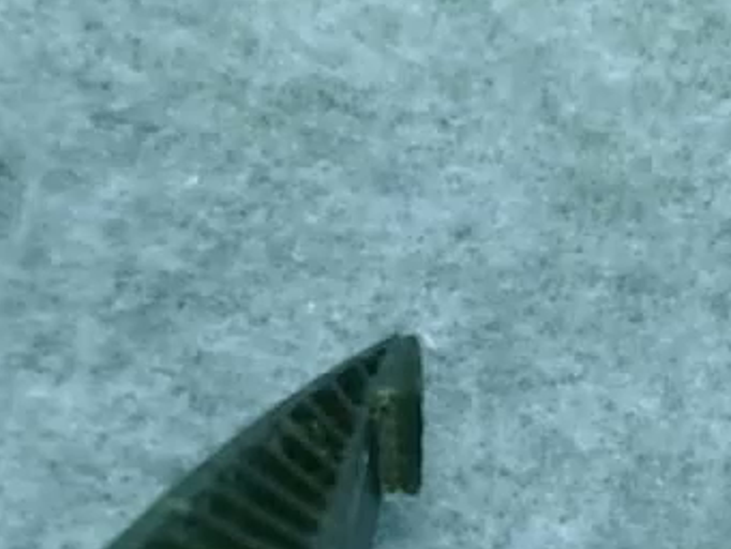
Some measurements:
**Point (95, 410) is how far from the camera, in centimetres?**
13.0

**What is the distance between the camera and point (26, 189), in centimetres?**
12.6

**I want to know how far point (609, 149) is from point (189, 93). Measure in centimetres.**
5.5

